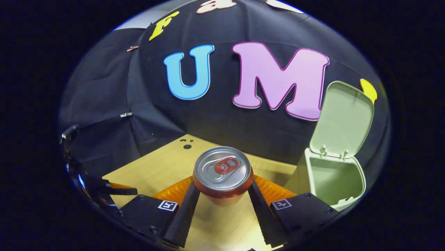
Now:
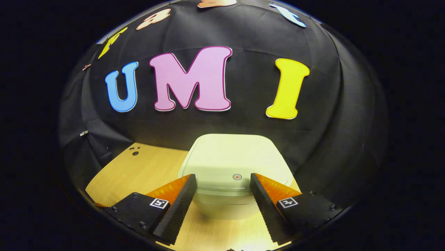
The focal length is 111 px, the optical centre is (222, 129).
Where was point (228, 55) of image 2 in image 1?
[327, 63]
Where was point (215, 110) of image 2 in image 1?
[305, 118]
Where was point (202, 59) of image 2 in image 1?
[300, 59]
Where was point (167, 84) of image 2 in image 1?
[257, 77]
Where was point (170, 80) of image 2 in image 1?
[261, 73]
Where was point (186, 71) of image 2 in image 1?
[282, 68]
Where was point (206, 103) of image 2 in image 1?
[298, 108]
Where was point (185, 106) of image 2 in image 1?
[273, 107]
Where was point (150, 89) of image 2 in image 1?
[229, 79]
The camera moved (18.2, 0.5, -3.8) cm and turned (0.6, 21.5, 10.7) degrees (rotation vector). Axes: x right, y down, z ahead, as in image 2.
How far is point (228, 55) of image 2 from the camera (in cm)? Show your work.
Match in image 1: (327, 63)
Lens distortion: too large to triangulate
Depth by eye ≈ 32.4 cm
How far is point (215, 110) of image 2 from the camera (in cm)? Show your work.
Match in image 1: (305, 118)
Lens distortion: too large to triangulate
Depth by eye ≈ 46.3 cm
